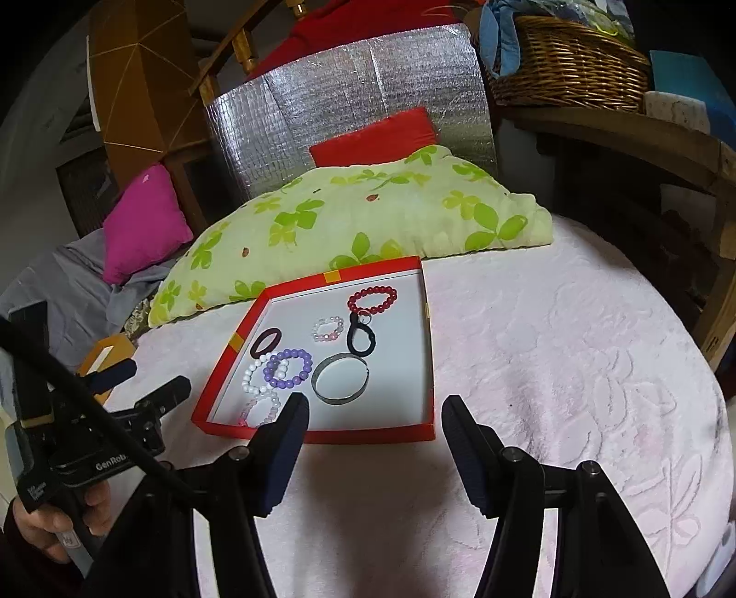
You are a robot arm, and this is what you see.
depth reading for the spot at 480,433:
8.9 cm
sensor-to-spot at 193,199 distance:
81.6 cm
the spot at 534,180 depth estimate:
78.9 cm
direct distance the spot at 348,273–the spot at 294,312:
10.1 cm
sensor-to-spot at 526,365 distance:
25.2 cm
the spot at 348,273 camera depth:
42.8 cm
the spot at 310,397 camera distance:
28.6 cm
